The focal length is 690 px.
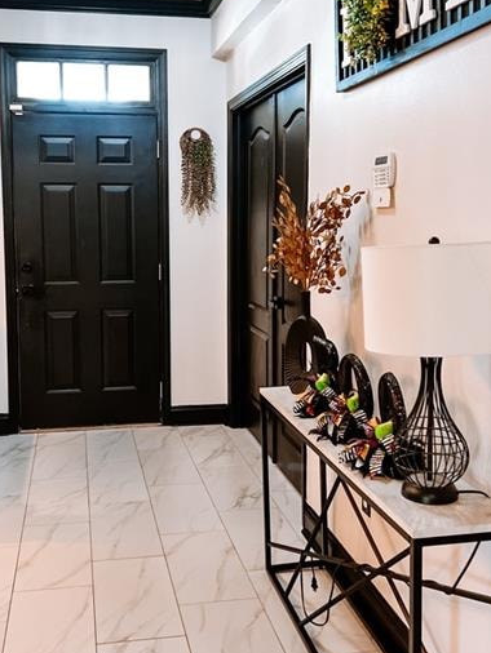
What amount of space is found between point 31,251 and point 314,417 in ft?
8.18

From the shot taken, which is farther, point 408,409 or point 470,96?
point 408,409

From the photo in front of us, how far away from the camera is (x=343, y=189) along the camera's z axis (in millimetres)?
2409

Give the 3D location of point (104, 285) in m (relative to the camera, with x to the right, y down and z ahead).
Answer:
(-0.89, -0.26, 4.30)

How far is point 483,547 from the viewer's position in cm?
178

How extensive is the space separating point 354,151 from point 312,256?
391 mm

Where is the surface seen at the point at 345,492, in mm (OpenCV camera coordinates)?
(344, 573, 2501)

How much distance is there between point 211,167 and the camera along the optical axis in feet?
14.0

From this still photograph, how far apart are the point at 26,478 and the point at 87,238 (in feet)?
4.85

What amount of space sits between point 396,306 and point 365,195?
90cm

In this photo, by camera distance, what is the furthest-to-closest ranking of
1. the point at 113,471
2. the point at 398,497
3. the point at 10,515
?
the point at 113,471 > the point at 10,515 > the point at 398,497

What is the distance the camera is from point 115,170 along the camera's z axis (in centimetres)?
420

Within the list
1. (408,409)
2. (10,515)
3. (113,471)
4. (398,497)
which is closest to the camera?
(398,497)

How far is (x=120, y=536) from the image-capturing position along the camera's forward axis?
2986 millimetres

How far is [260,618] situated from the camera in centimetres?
242

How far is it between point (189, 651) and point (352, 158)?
1701 millimetres

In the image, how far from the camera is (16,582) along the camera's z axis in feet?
8.54

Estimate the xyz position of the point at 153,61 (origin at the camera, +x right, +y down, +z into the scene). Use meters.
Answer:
(-0.58, -1.66, 4.20)

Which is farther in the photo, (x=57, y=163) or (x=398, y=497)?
(x=57, y=163)

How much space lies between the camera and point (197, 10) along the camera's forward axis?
163 inches

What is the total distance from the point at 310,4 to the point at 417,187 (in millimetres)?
1233

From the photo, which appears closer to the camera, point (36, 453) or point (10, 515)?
point (10, 515)

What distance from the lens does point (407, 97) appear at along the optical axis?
6.61 ft
